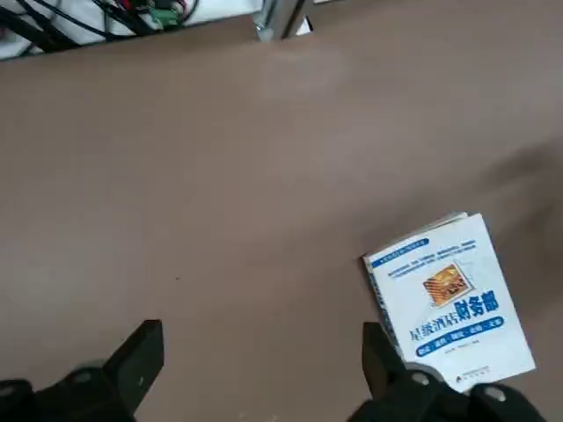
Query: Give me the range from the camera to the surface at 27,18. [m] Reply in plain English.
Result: The camera sees the surface at 27,18 at a depth of 0.389m.
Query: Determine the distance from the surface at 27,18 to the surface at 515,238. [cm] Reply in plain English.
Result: Straight-line distance, the surface at 27,18 to the surface at 515,238: 73.2cm.
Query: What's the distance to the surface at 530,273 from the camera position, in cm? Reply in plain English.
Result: Measured from the camera, the surface at 530,273 is 54.9cm away.
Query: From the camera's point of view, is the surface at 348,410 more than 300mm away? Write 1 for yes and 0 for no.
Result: 1
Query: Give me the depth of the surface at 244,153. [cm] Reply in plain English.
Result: In this image, the depth of the surface at 244,153 is roughly 44.5cm.
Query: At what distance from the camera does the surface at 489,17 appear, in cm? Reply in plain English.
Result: The depth of the surface at 489,17 is 54.2cm.
